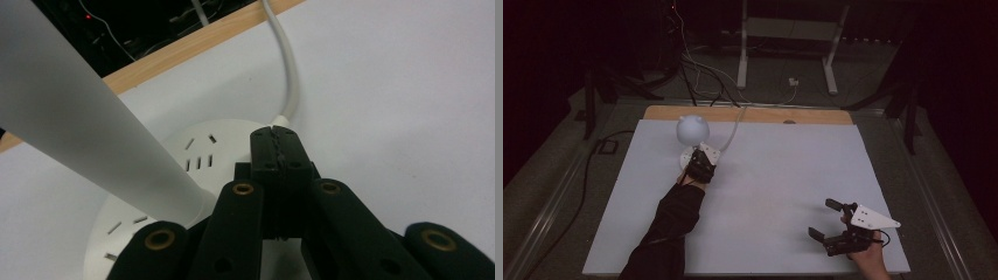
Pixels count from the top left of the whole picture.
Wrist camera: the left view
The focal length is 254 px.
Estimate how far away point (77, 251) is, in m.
0.16
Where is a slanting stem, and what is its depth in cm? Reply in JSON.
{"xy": [88, 129], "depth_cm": 6.0}
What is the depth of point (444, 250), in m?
0.05
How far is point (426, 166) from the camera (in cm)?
12.6
